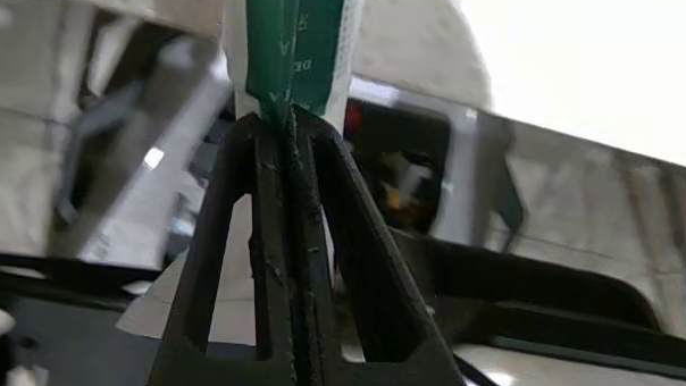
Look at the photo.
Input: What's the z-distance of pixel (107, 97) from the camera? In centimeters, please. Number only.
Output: 83.3
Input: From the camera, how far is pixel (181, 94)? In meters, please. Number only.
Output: 0.779
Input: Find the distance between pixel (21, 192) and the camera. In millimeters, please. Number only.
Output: 1031
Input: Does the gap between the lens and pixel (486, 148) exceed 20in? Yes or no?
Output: yes
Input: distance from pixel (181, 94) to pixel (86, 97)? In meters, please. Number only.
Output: 0.287
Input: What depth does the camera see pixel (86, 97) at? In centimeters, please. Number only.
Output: 99.7
